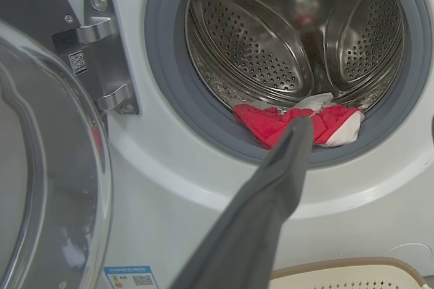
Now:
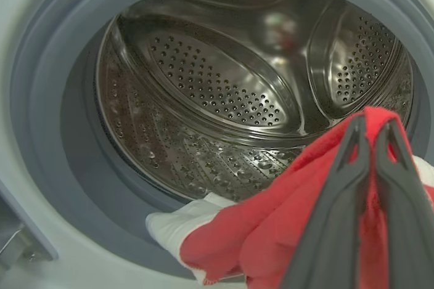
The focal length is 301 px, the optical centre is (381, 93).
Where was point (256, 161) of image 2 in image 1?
hidden
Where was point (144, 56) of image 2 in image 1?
[196, 15]
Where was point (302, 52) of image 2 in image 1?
[321, 28]
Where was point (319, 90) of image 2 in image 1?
[331, 62]
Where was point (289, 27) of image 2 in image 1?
[313, 6]
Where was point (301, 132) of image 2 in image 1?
hidden
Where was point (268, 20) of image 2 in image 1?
out of view
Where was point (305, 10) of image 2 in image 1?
out of view
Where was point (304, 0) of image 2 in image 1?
out of view
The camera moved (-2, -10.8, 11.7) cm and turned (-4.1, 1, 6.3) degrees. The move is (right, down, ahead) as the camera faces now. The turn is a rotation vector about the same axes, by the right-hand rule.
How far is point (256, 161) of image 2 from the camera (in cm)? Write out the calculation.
In image 1: hidden, so can't triangulate
Depth by eye ≈ 60.0 cm
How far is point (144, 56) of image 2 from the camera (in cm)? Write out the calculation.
In image 1: (196, 15)
Lens distortion: too large to triangulate
Depth by eye ≈ 52.3 cm
